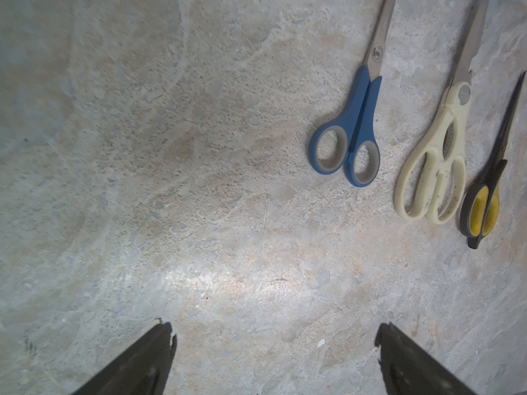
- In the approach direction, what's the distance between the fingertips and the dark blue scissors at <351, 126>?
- 11 centimeters
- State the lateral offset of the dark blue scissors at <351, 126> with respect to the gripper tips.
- 6 centimeters right
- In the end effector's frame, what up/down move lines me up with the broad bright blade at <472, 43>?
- 12 centimeters up
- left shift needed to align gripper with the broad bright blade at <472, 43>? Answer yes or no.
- No
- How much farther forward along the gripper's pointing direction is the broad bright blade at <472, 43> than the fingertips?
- 17 centimeters
